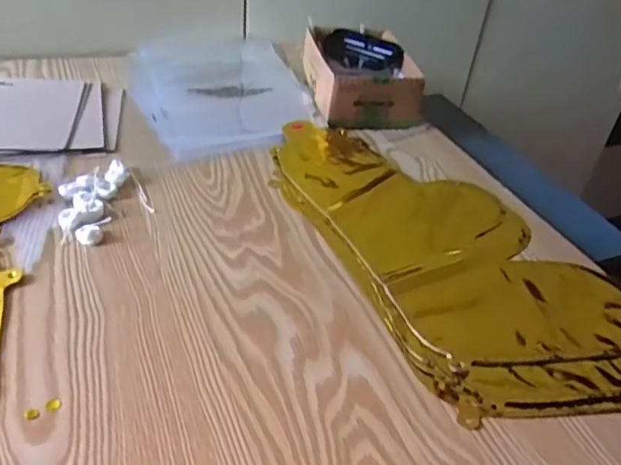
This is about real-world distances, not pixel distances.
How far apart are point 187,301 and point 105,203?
0.155m

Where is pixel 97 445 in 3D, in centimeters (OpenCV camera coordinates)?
(-13.7, 13.7, 36.6)

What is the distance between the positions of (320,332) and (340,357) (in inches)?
1.14

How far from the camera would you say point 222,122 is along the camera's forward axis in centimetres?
72.7

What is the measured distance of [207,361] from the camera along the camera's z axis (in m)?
0.427

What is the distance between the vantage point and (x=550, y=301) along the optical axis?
50.7 centimetres

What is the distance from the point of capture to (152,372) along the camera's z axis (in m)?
0.414

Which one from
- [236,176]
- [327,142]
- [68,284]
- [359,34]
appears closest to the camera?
[68,284]

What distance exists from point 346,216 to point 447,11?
0.686 meters

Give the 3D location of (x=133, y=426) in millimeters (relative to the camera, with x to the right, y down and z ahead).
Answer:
(-117, 129, 378)

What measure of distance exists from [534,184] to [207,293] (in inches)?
18.47

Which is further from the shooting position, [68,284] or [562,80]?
[562,80]

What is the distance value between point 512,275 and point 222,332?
275 mm

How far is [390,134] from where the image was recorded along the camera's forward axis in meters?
0.760

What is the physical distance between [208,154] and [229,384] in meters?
0.329

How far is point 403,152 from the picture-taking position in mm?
716

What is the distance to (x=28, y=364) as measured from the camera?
16.16 inches

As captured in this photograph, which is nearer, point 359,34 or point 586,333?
point 586,333

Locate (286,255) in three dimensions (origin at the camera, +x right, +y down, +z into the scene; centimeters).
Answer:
(-2.3, 2.2, 53.3)

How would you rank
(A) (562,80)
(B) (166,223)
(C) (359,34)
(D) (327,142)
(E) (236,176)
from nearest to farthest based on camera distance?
(B) (166,223)
(E) (236,176)
(D) (327,142)
(C) (359,34)
(A) (562,80)

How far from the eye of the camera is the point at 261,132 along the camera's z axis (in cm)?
71.3

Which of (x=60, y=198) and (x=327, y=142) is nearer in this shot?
(x=60, y=198)

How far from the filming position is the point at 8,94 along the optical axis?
28.40 inches
